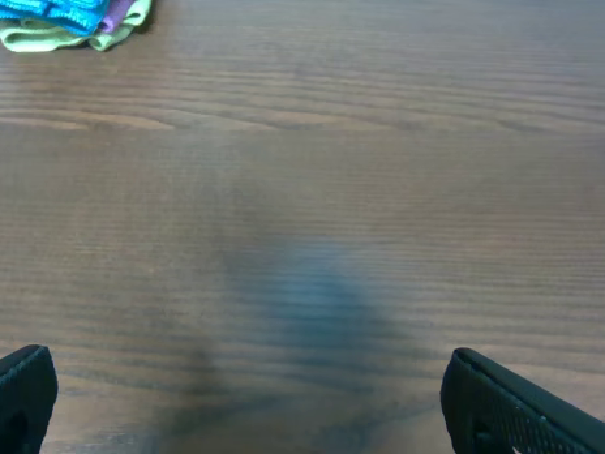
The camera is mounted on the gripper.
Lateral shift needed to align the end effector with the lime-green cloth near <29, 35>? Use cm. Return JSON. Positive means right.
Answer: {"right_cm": -17.6}
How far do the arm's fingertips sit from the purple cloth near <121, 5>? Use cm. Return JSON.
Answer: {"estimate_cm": 35.3}
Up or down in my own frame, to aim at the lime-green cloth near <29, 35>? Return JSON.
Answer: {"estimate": "up"}
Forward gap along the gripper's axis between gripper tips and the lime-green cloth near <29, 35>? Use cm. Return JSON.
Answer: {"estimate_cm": 30.4}
